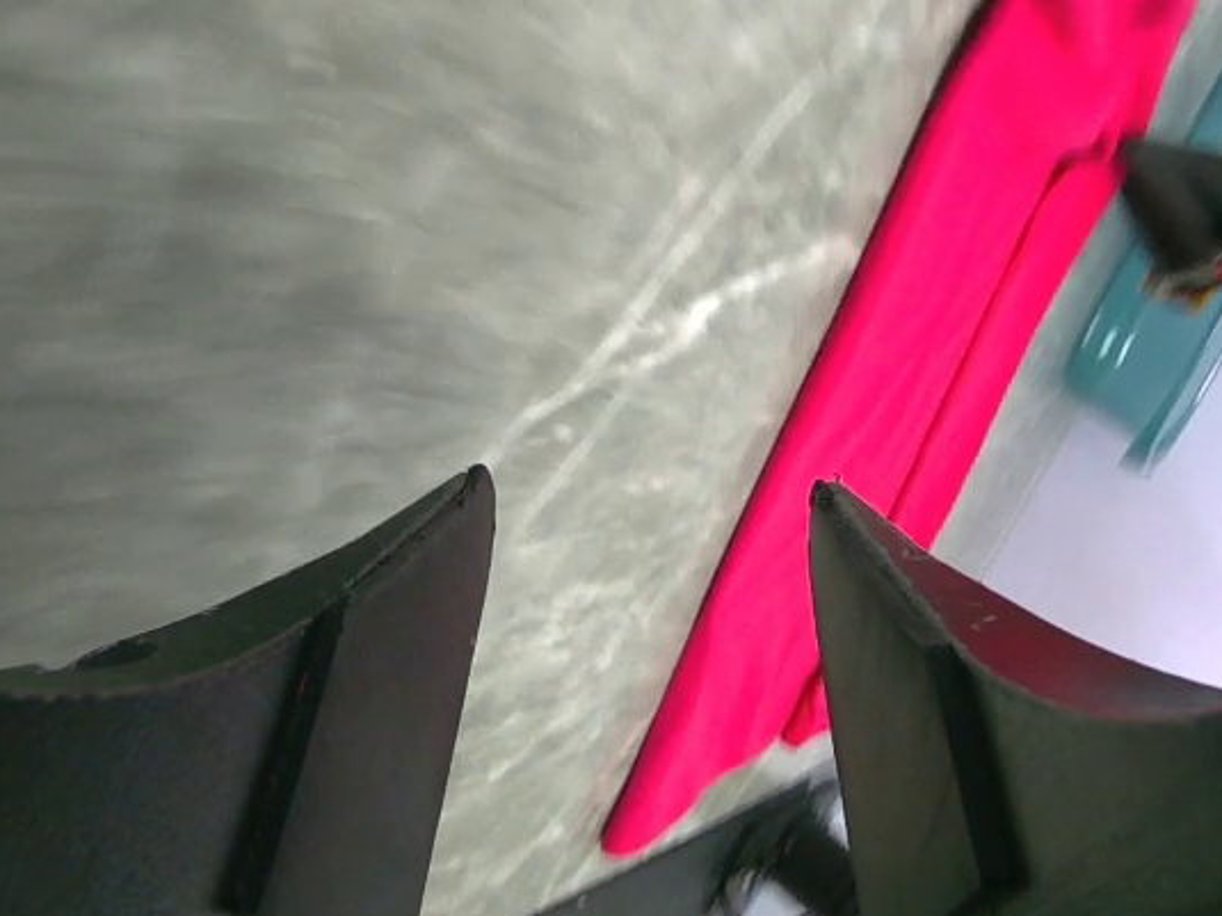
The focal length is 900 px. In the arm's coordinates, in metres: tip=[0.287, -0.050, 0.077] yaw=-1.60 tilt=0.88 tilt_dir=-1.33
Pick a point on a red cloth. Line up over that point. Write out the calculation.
Red cloth: pixel (1010, 179)
Where the gripper would land: (403, 336)
Offset right in the picture: about 0.285 m
Offset up in the picture: about -0.062 m (measured parallel to the ground, though from here the point appears above the landing spot)
Picture right, in the arm's axes = (cos(yaw), sin(yaw)) = (cos(-1.60), sin(-1.60)) = (-0.029, -1.000)
Picture up, in the arm's axes = (-sin(yaw), cos(yaw)) = (1.000, -0.029)
Move = offset right * picture right + offset up * picture up = 0.285 * (-0.029, -1.000) + (-0.062) * (1.000, -0.029) = (-0.070, -0.283) m
Goal = tip + move = (0.287, -0.050) + (-0.070, -0.283) = (0.217, -0.333) m
Length of the move = sqrt((-0.070)^2 + (-0.283)^2) = 0.292 m
Already lined up (within 0.02 m)? 0.292 >= 0.02, so no
